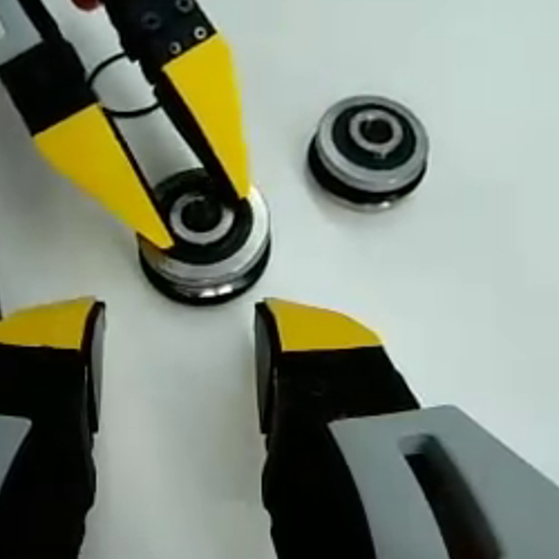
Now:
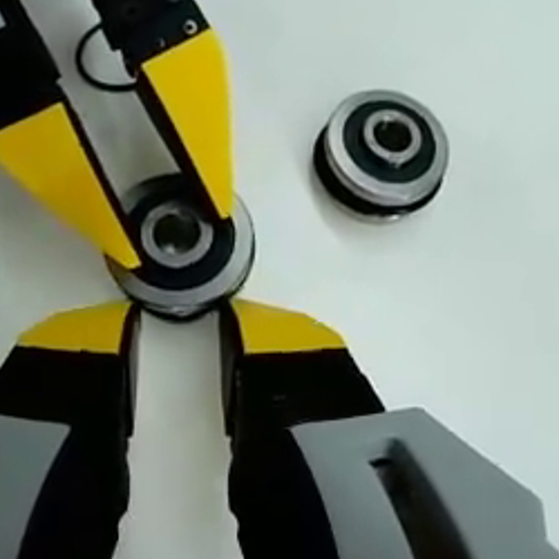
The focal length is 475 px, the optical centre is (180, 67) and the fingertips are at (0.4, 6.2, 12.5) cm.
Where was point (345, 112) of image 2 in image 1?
[333, 115]
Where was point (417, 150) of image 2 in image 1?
[399, 142]
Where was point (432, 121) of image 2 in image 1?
[412, 118]
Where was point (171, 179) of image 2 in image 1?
[191, 173]
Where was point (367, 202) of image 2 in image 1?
[358, 189]
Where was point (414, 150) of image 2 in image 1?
[397, 142]
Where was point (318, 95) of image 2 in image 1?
[309, 101]
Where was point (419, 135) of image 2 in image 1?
[400, 129]
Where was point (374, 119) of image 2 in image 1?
[359, 118]
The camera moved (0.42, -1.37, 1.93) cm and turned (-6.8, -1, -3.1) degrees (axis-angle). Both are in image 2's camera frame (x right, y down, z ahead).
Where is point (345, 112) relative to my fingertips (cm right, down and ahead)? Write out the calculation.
Same point in image 1: (333, 115)
Lens distortion: small
With the camera's turn undone = (333, 115) rotated by (6.8, 1, 3.1) degrees = (340, 67)
Shift in y = 67 − 112 = -45 px
Pixels from centre = 67 − 67 = 0 px
Depth = (focal length × move down − pixels from centre × move ahead) ÷ shift = (475 × (-1.37) − 0 × 1.93) ÷ (-45) = (-650.75 − 0) ÷ (-45) = -650.75 ÷ (-45) = 14.5 cm
Right of the camera ≈ 5.3 cm
Down from the camera ≈ 1.4 cm
Offset = (right, down, depth) − fingertips = (5.3, 1.4, 14.5) − (0.4, 6.2, 12.5) = (4.9, -4.8, 2.0) cm
If I closed now, would that point be between the fingertips? no
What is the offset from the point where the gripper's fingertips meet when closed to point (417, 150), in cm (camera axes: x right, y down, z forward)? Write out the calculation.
Same point in image 1: (399, 142)
Lens distortion: large, but it mostly cancels out here
With the camera's turn undone = (399, 142) rotated by (6.8, 1, 3.1) degrees = (403, 97)
Shift in y = 97 − 150 = -53 px
Pixels from centre = 97 − 67 = 30 px
Depth = (focal length × move down − pixels from centre × move ahead) ÷ shift = (475 × (-1.37) − 30 × 1.93) ÷ (-53) = (-650.75 − 57.9) ÷ (-53) = -708.65 ÷ (-53) = 13.4 cm
Right of the camera ≈ 7.4 cm
Down from the camera ≈ 2.6 cm
Offset = (right, down, depth) − fingertips = (7.4, 2.6, 13.4) − (0.4, 6.2, 12.5) = (7.0, -3.6, 0.9) cm
If I closed now, would that point be between the fingertips? no
